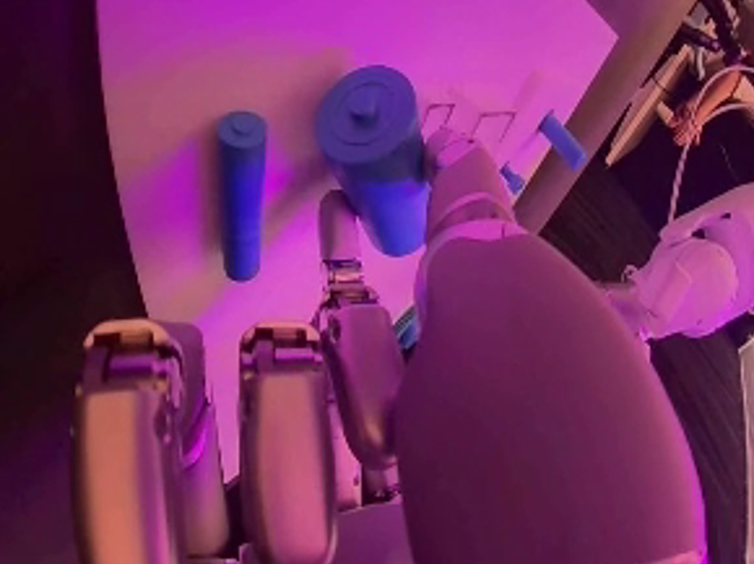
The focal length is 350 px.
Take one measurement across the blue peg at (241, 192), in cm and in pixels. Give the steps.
Actual span ≈ 4.9 cm
Opposite edges: (241, 113), (241, 282)
Span in pixels = 282 − 113 = 169 px
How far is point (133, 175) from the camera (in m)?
0.07
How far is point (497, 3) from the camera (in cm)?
13.8
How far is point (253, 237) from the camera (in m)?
0.11
